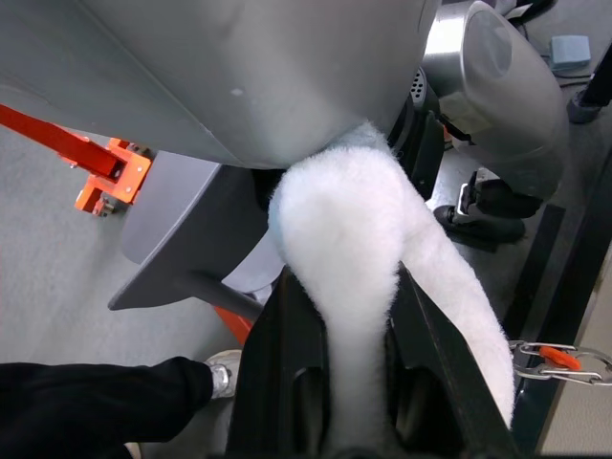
less depth (point (382, 384) vs point (464, 20)) - Point (382, 384).
straight-line distance point (348, 405) to point (464, 20) - 261 mm.
point (471, 367) depth estimate - 63 mm.
